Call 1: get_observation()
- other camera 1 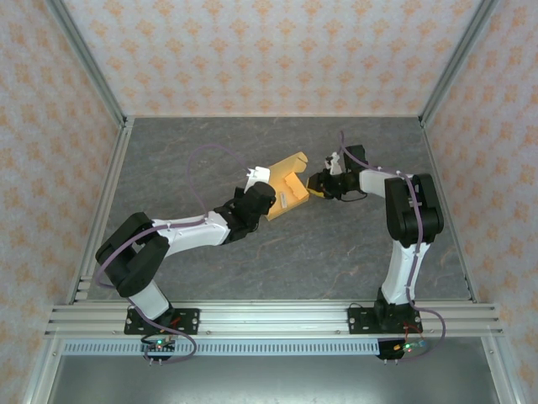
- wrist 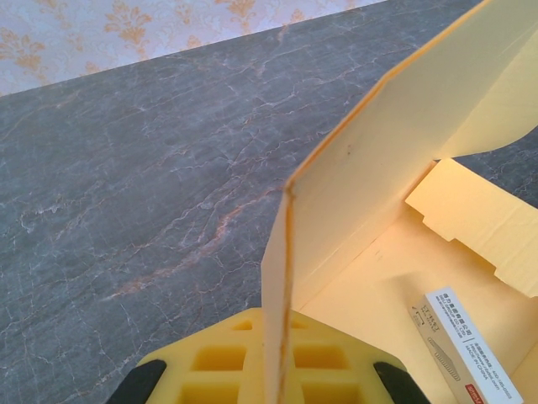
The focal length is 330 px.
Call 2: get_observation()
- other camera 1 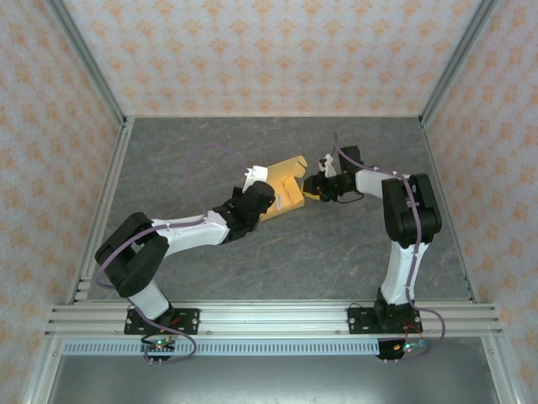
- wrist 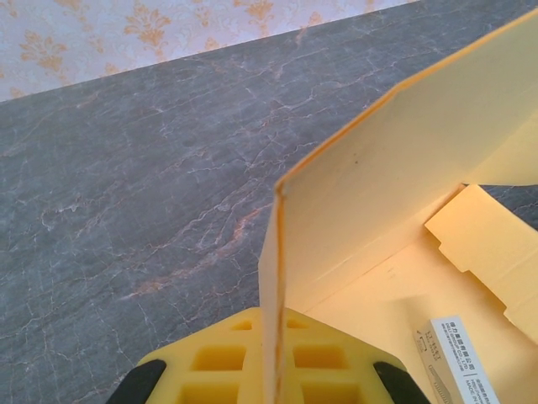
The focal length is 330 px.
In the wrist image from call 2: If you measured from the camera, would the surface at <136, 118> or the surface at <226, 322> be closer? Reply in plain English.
Of the surface at <226, 322> and the surface at <136, 118>, the one nearer the lens is the surface at <226, 322>.
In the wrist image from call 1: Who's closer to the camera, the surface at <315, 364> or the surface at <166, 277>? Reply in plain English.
Of the surface at <315, 364> and the surface at <166, 277>, the one in front from the camera's view is the surface at <315, 364>.
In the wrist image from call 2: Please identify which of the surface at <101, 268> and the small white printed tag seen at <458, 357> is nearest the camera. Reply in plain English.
For the surface at <101, 268> versus the small white printed tag seen at <458, 357>, closer to the camera is the small white printed tag seen at <458, 357>.
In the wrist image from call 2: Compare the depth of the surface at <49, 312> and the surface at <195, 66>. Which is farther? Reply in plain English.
Of the surface at <49, 312> and the surface at <195, 66>, the one with the larger depth is the surface at <195, 66>.
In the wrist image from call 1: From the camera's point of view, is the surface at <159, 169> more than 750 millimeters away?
no
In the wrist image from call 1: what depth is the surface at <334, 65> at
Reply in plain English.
Measured from the camera, the surface at <334, 65> is 350 millimeters away.
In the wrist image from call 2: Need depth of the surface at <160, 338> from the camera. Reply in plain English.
Looking through the camera, the surface at <160, 338> is about 219 millimeters away.
